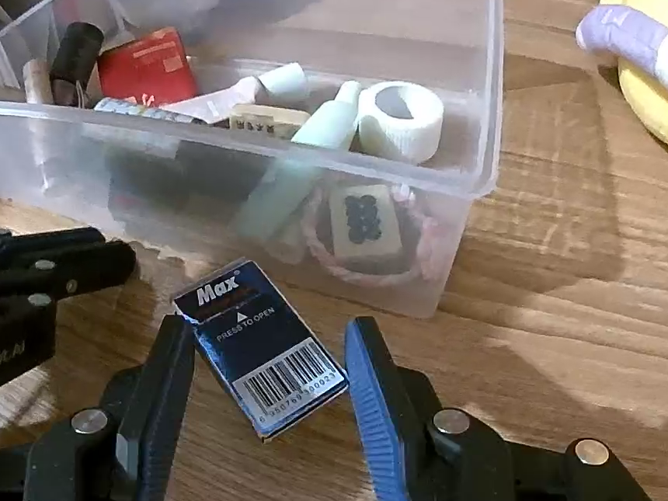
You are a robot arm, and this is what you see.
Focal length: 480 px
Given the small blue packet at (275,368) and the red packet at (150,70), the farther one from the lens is the red packet.
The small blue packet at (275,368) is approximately 2.7 cm in width.
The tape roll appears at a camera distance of 20.0 cm.
